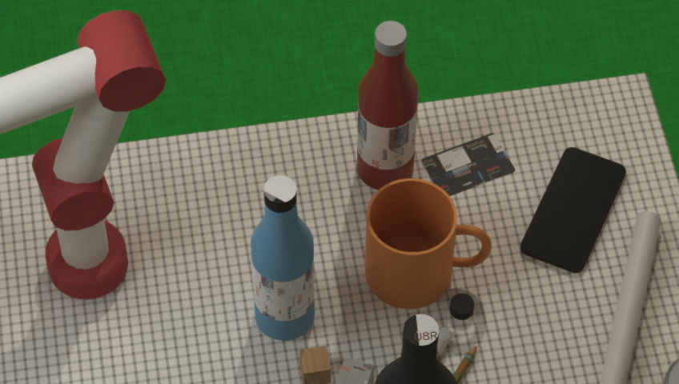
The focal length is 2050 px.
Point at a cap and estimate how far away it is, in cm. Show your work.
Location: (461, 306)
Endpoints: (461, 293), (461, 319)
Size in pixels = 319 - 293 = 26 px
True size ~ 2.7 cm
Distance = focal length * true size / size in pixels = 2050 * 2.7 / 26 = 212.9 cm
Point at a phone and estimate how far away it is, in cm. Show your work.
Location: (573, 210)
Endpoints: (542, 196), (603, 223)
Size in pixels = sqrt((603 - 542)**2 + (223 - 196)**2) = 67 px
True size ~ 6.9 cm
Distance = focal length * true size / size in pixels = 2050 * 6.9 / 67 = 211.1 cm
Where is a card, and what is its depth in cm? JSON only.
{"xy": [468, 165], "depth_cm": 216.4}
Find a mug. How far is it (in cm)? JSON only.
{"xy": [415, 229], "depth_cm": 210.2}
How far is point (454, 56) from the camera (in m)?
3.21
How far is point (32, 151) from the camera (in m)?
3.11
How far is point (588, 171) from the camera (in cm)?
215.1
